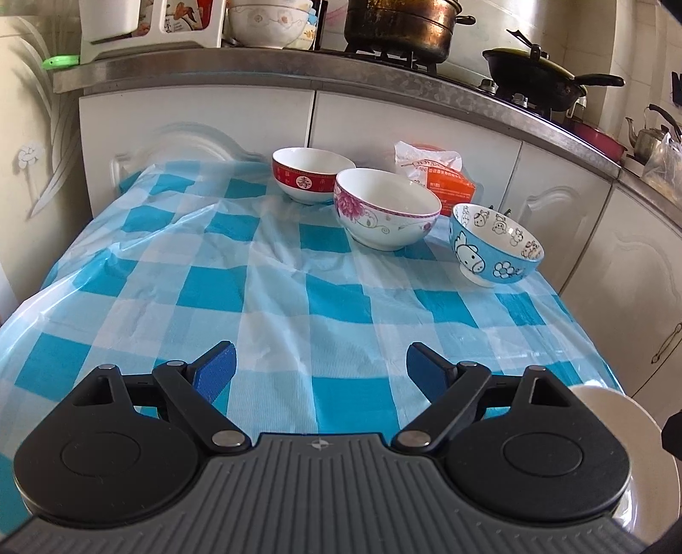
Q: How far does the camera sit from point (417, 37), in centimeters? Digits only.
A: 48.1
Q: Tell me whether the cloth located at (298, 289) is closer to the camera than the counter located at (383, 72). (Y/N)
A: Y
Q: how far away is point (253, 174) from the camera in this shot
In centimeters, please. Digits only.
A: 43.7
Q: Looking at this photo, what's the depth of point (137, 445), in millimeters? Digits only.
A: 51
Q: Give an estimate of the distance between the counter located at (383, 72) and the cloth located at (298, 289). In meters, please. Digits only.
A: 0.331
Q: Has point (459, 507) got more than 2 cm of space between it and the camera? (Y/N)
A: Y
